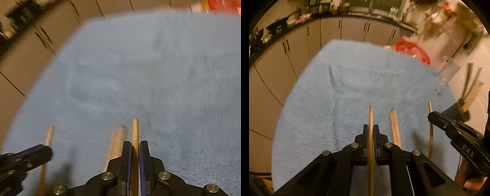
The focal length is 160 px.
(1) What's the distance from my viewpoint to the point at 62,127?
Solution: 244 millimeters
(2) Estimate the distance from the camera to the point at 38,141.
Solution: 244 millimeters
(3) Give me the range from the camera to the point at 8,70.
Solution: 770 millimeters
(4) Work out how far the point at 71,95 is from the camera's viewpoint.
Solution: 283 millimeters
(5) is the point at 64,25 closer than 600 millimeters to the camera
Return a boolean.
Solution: False
